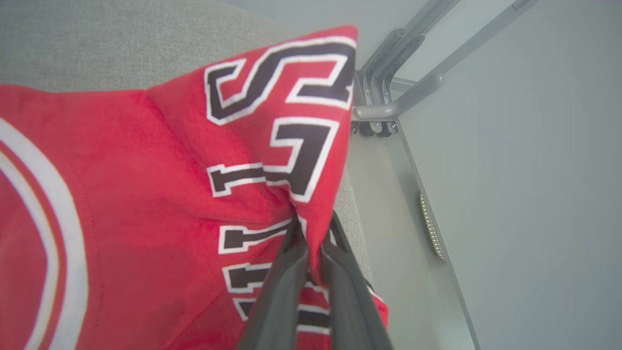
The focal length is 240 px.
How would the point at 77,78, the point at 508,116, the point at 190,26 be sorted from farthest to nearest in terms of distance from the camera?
the point at 508,116
the point at 190,26
the point at 77,78

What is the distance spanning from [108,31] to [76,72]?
0.05m

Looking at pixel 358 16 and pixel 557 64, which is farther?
pixel 358 16

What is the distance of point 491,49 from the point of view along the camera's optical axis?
1.625ft

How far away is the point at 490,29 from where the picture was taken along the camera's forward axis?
488 mm

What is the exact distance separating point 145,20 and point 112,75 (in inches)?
2.61

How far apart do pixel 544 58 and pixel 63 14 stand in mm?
672

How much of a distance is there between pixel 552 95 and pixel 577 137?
0.09 meters

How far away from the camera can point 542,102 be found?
429 millimetres

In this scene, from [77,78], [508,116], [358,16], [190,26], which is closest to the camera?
[77,78]

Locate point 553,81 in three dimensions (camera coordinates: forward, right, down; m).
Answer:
(0.414, 0.440, -0.170)

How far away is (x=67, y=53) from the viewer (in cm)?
15.5

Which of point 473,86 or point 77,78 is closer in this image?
point 77,78

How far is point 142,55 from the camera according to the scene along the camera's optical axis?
0.588 feet

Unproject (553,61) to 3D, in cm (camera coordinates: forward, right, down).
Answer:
(41.3, 44.0, -20.5)

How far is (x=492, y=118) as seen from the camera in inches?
19.82

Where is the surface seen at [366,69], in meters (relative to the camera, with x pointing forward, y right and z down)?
(0.732, 0.172, -0.321)

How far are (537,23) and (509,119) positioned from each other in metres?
0.18

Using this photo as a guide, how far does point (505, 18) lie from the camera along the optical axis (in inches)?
18.26

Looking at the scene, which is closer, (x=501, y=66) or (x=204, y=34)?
(x=204, y=34)

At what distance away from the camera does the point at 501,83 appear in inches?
19.17

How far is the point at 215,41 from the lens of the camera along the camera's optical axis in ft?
0.71

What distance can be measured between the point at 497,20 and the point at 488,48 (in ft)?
0.17
